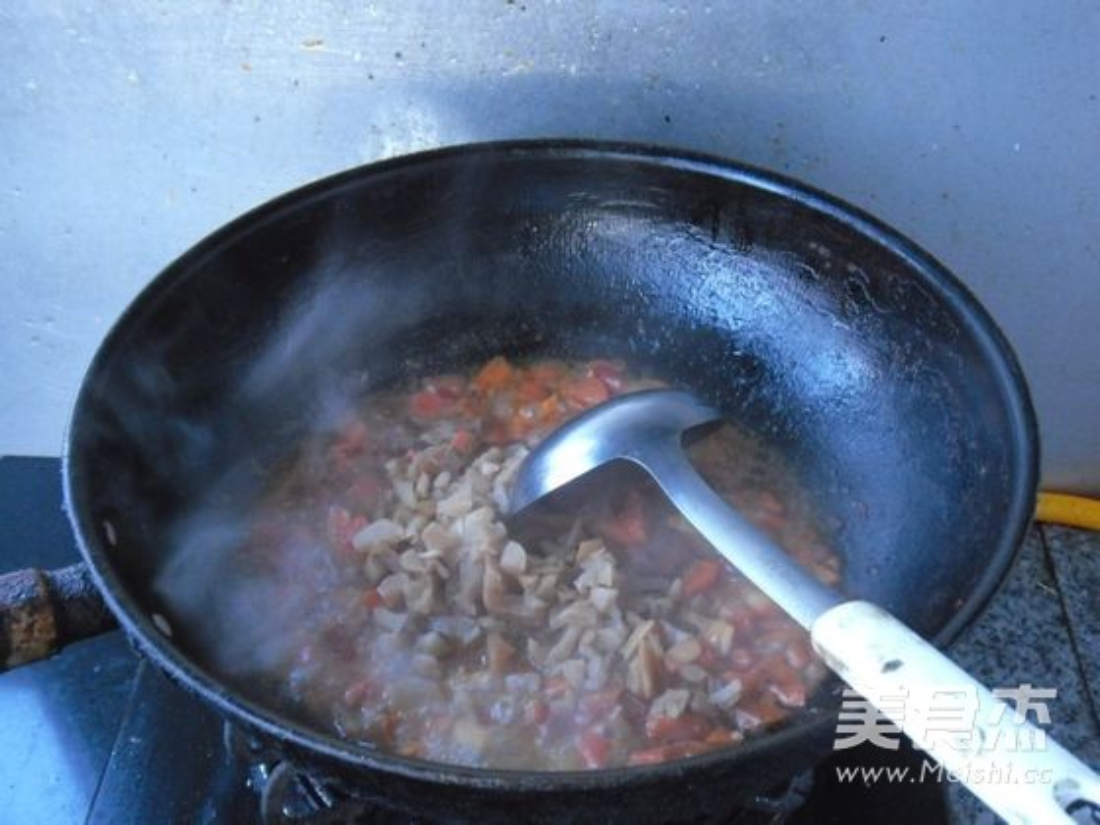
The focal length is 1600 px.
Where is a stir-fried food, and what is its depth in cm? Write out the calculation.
Location: (529, 600)
Endpoints: (258, 523), (818, 664)
Apparent size = √((818 - 258)² + (664 - 523)²) = 577 px
True size ≈ 21.9 cm
Depth = focal length · true size / apparent size = 1600 · 21.9 / 577 = 60.7 cm
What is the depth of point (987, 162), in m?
0.692
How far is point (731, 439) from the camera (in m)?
0.686
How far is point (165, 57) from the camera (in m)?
0.683
